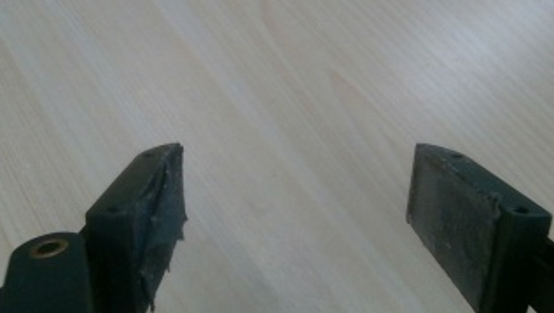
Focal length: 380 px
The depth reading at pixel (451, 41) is 271 mm.
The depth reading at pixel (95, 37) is 199 mm.
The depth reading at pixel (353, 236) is 189 mm.
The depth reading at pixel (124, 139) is 179 mm.
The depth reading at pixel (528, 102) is 263 mm.
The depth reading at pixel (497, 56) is 276 mm.
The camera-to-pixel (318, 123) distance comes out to 211 mm.
